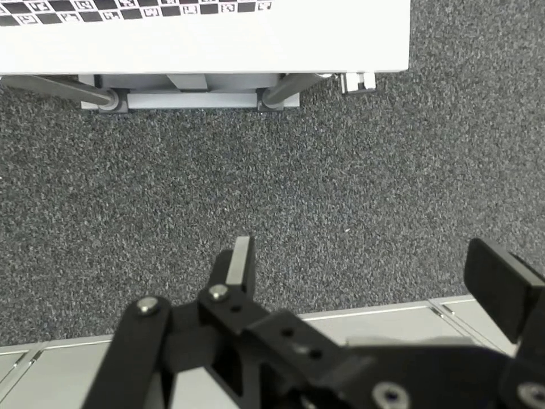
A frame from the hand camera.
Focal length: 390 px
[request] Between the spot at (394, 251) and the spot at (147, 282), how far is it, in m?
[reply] 0.83 m
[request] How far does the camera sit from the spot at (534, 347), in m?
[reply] 0.08 m
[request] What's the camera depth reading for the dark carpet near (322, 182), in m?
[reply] 1.27 m
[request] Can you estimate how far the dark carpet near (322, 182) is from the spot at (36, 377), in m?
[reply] 0.99 m
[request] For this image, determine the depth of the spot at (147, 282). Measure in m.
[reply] 1.26 m
